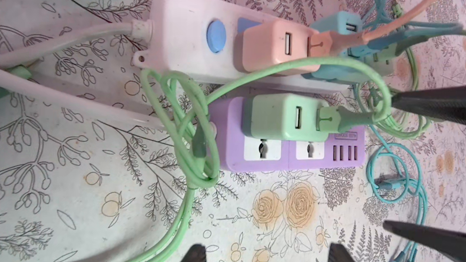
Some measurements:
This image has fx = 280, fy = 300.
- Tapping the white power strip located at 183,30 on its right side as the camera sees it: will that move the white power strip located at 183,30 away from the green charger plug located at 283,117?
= yes
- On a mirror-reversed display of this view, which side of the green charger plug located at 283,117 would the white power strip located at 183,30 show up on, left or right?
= right
